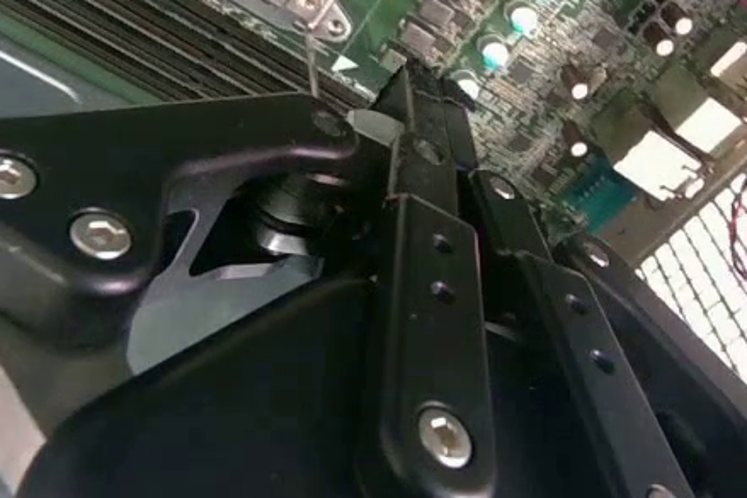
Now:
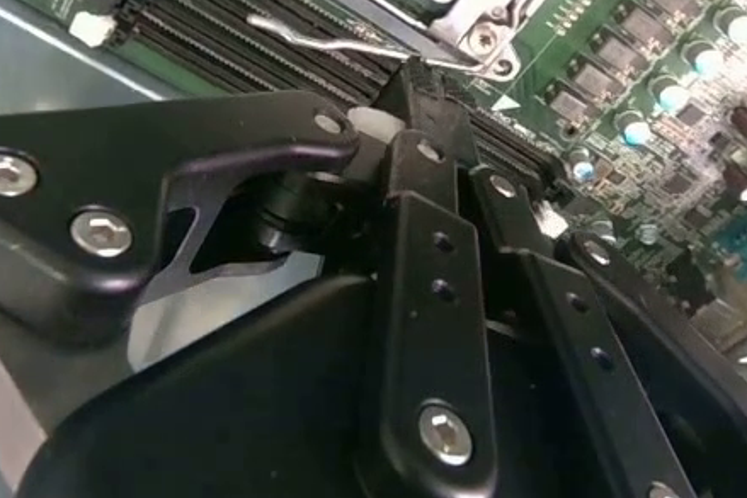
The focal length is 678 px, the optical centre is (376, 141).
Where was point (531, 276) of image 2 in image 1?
on the gripper
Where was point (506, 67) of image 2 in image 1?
[339, 27]
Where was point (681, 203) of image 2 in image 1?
[526, 161]
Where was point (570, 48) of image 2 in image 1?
[399, 8]
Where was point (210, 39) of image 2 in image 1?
[57, 3]
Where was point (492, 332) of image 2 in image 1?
on the gripper
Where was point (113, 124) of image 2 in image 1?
on the gripper
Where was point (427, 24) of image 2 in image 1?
out of view
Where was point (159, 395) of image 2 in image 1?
on the gripper
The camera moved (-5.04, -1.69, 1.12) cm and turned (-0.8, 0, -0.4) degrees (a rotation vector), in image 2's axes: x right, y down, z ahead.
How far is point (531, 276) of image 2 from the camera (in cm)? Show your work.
In image 1: it moves with the camera, so can't triangulate
Estimated depth ≈ 9.6 cm
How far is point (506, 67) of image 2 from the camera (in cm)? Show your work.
In image 1: (339, 27)
Lens distortion: small
Corrected for the turn = (339, 27) rotated by (0.8, 0, 0.4) degrees = (340, 17)
Parallax in x = 340 − 506 = -166 px
Pixels from centre = 340 − 376 = -36 px
Depth = (focal length × move right − pixels from centre × move ahead) / parallax = (678 × (-5.04) − (-36) × 1.12) / (-166) = (-3417.12 − (-40.32)) / (-166) = -3376.8 / (-166) = 20.3 cm
